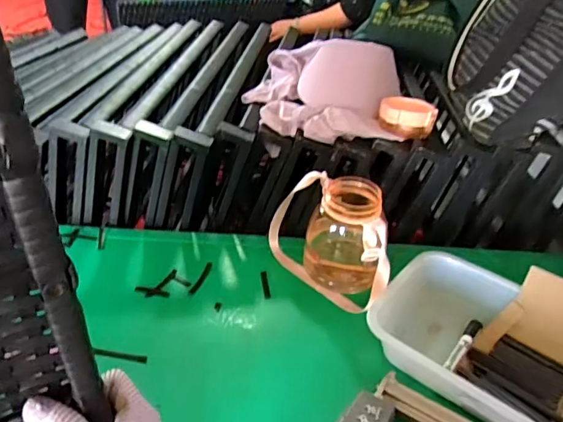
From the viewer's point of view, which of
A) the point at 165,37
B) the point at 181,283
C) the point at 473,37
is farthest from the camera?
the point at 165,37

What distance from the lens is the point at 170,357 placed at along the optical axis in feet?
2.039

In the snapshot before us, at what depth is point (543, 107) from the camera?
0.712 metres

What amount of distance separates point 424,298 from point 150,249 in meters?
0.433

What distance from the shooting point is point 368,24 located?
1068 millimetres

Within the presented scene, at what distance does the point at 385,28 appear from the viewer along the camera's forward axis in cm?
104.5

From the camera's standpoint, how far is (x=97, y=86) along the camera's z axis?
3.082 feet

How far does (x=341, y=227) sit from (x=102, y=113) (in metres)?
0.446

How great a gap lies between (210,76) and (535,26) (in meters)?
0.576

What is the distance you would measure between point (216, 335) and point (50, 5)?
1568mm

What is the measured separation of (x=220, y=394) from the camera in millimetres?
584

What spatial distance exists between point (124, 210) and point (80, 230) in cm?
8.3

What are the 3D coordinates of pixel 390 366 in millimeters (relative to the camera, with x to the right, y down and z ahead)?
(136, 195, 609)

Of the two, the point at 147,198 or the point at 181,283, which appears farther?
the point at 147,198

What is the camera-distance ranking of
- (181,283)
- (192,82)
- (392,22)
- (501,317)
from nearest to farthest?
(501,317), (181,283), (192,82), (392,22)

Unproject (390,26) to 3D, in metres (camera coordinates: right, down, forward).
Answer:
(0.235, -0.396, 1.043)

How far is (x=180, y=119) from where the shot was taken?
2.672 feet

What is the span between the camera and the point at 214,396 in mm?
582

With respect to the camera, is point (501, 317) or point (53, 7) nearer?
point (501, 317)

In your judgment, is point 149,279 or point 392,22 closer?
point 149,279

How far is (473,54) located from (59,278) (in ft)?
2.513

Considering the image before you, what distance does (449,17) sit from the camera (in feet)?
3.392

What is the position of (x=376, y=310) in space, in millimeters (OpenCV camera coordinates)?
(124, 129, 635)
